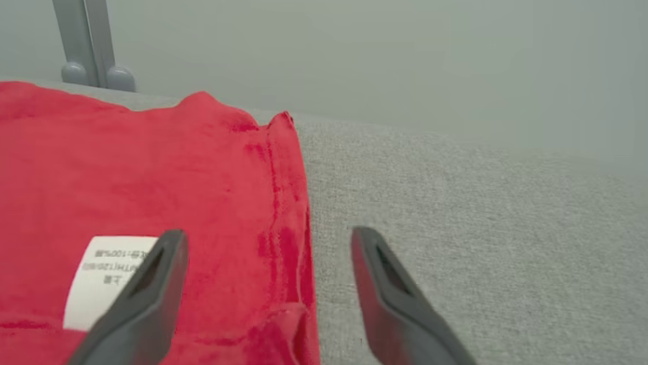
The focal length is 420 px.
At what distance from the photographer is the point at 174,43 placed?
0.576 metres

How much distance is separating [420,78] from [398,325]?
57.7 cm

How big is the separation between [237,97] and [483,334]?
0.526 metres

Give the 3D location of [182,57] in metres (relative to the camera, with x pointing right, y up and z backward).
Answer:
(-0.201, 0.179, -0.589)

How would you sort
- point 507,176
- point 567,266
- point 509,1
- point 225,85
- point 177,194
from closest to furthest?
point 177,194
point 567,266
point 507,176
point 509,1
point 225,85

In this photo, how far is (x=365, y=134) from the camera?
29.5 cm

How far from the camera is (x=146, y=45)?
1.889ft

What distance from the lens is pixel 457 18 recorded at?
57.3cm

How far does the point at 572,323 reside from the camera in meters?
0.189

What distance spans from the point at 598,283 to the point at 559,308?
1.30 inches

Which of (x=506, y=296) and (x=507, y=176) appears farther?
(x=507, y=176)

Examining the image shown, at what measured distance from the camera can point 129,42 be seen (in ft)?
1.875

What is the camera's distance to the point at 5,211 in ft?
0.535

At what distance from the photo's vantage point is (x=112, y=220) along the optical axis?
0.562 ft

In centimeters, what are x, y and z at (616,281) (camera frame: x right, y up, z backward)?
(13.7, -4.7, -21.8)

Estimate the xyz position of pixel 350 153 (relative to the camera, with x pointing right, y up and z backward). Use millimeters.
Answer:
(16, 17, -266)

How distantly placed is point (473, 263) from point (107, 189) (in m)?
0.175

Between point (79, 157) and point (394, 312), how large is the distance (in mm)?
188

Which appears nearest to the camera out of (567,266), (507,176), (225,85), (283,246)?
(283,246)

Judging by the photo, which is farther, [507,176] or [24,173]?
[507,176]

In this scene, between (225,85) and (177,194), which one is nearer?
(177,194)

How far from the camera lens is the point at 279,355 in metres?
0.134

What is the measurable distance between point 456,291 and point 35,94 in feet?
0.843
